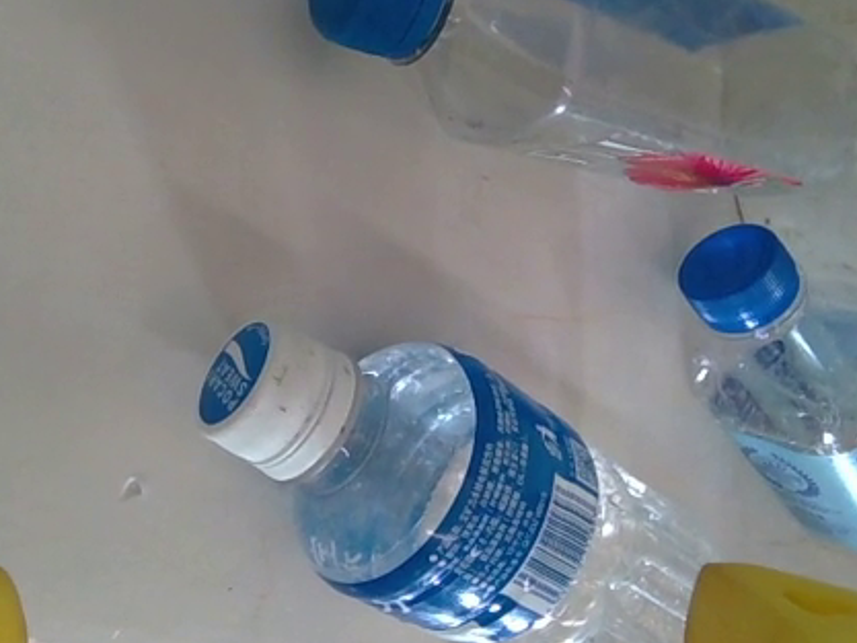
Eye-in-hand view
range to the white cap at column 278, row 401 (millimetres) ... 162
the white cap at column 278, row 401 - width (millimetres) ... 33
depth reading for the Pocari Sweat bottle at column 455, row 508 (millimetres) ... 166
